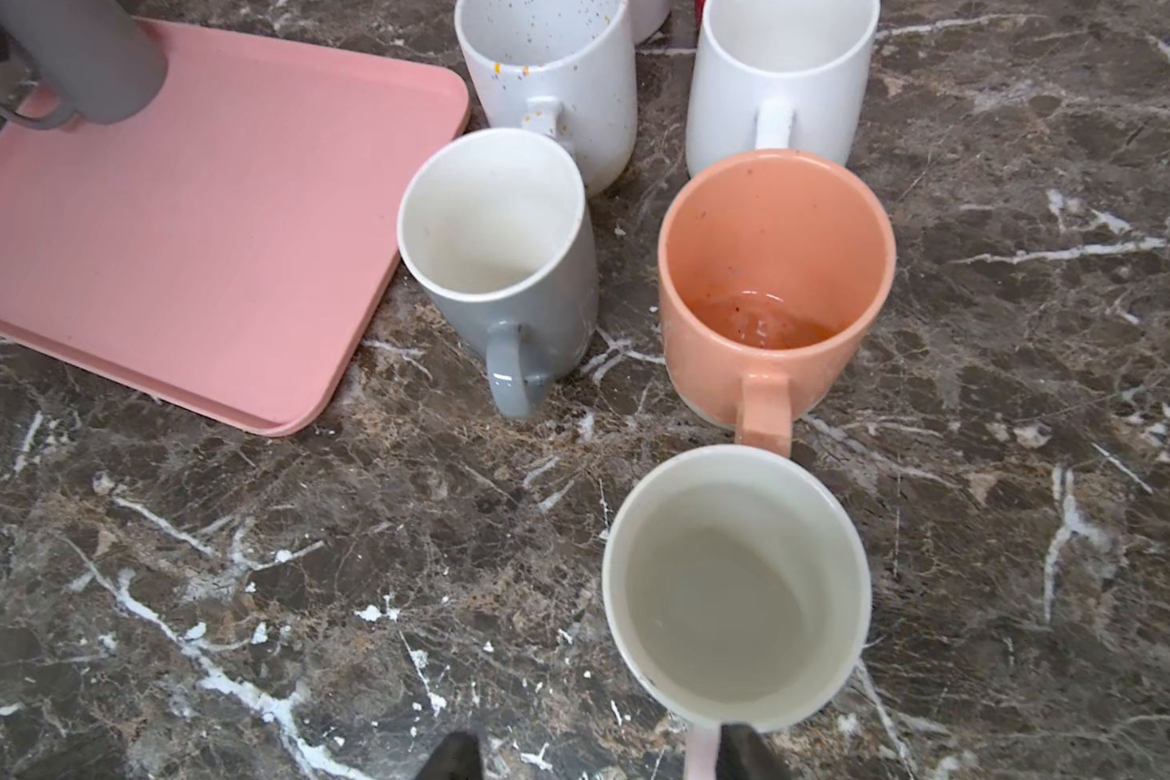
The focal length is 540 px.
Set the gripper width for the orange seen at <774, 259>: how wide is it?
about 8.9 centimetres
